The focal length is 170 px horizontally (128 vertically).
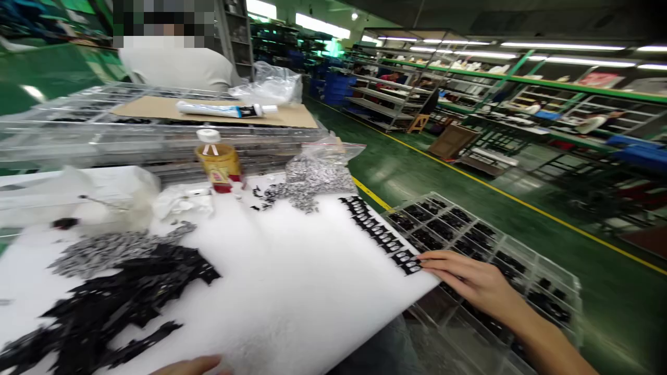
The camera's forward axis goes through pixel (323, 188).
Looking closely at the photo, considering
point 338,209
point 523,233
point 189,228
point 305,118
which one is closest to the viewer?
point 189,228

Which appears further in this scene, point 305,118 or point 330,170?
point 305,118

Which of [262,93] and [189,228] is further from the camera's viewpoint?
[262,93]

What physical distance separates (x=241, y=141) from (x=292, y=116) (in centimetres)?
17.6

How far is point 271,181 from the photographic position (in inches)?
18.04

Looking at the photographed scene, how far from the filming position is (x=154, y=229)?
0.935 ft

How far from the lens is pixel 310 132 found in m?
0.43

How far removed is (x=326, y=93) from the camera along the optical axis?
3.96 m

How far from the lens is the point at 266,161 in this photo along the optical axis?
45.7cm

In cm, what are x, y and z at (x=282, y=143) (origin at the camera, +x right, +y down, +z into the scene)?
(-10.6, -15.5, 43.0)

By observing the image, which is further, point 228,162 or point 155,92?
point 155,92

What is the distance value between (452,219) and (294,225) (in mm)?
712

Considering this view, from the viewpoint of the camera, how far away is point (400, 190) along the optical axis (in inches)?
70.32

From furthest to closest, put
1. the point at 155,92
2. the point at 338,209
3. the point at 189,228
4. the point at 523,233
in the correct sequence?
the point at 523,233
the point at 155,92
the point at 338,209
the point at 189,228

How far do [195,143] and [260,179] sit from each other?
17.2cm

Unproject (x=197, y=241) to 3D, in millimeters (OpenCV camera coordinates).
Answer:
(-216, 121, 283)

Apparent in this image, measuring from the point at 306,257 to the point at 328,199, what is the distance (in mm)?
179

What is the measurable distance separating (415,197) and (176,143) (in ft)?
6.10

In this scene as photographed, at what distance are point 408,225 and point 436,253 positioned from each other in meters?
0.33

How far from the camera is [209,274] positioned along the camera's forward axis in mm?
236

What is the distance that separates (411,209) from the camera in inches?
27.39

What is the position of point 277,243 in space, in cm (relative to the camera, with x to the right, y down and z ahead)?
(-8.4, 13.4, 30.2)

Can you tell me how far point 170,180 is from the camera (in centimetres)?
38.2
